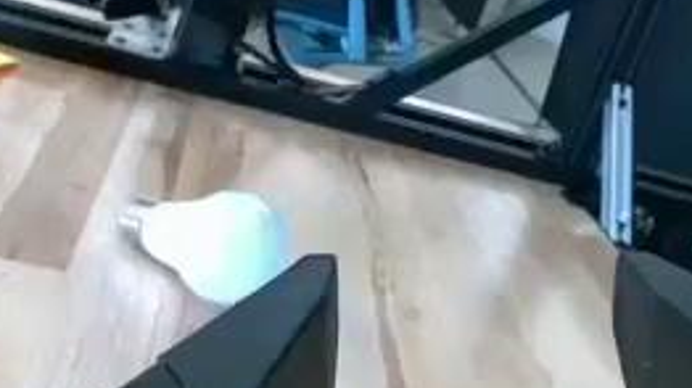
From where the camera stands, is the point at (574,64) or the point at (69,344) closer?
the point at (69,344)

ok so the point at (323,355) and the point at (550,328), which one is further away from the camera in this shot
the point at (550,328)

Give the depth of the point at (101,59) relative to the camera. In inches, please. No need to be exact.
29 in

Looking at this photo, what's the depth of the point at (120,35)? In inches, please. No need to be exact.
30 in

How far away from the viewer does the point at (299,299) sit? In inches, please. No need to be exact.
4 in

